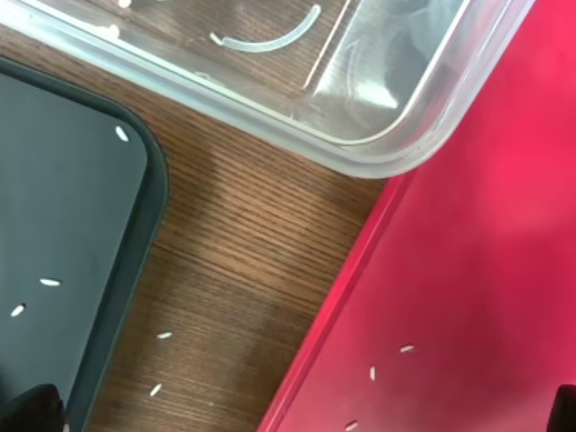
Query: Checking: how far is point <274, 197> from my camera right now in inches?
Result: 8.2 inches
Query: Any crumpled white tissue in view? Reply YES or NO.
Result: NO
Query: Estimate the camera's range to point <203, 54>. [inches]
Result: 7.4 inches
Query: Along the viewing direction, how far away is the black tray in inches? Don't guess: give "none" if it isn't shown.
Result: 7.4 inches
